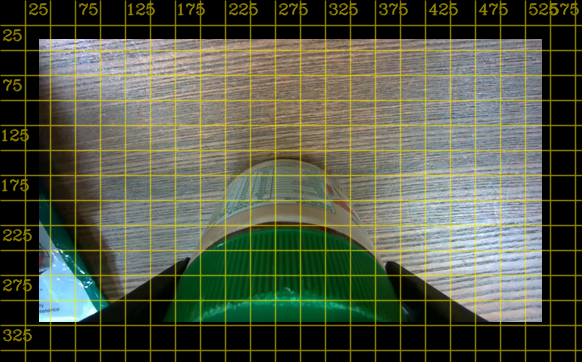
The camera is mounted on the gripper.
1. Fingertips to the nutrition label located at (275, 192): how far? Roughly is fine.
about 3 cm
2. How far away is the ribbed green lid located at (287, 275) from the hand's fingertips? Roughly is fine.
about 4 cm
